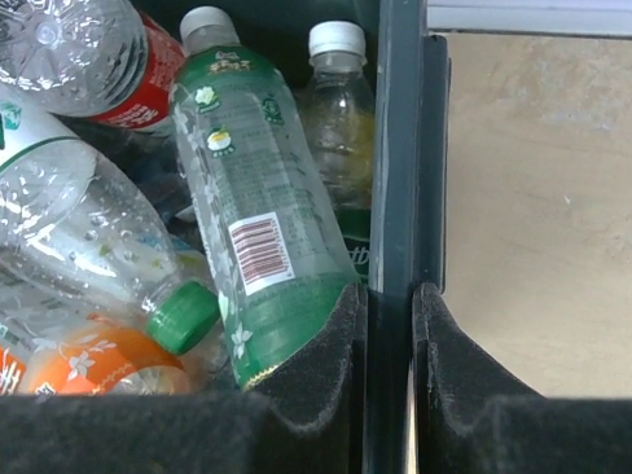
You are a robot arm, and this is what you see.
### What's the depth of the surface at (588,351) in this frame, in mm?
The surface at (588,351) sits 425mm from the camera.

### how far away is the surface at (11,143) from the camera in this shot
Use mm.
From the lens, the surface at (11,143) is about 248mm away.

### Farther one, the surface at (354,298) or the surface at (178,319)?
From the camera's viewpoint, the farther of the surface at (354,298) and the surface at (178,319) is the surface at (178,319).

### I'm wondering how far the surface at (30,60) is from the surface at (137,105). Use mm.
As the crow flies, the surface at (137,105) to the surface at (30,60) is 46mm.

